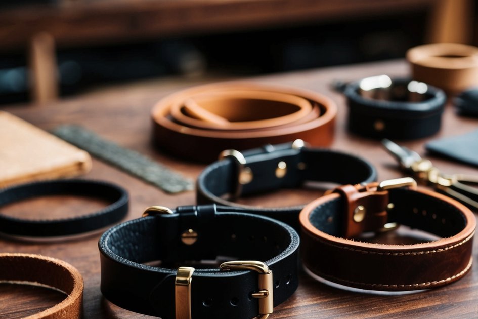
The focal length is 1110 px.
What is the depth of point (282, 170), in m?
0.73
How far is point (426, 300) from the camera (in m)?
0.56
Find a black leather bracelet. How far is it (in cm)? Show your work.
Pixel: (199, 284)
Opposite edges: (101, 264), (297, 266)
Span in pixels = sqrt((297 - 101)**2 + (266 - 264)**2) = 196 px
True span ~ 9.5 cm
Distance = focal length * true span / span in pixels = 1110 * 9.5 / 196 = 53.8 cm
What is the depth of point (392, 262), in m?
0.56
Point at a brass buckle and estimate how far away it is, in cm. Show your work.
Pixel: (261, 285)
Opposite edges: (244, 260), (270, 314)
Span in pixels = sqrt((270 - 244)**2 + (314 - 260)**2) = 60 px
True span ~ 2.8 cm
Distance = focal length * true span / span in pixels = 1110 * 2.8 / 60 = 51.8 cm
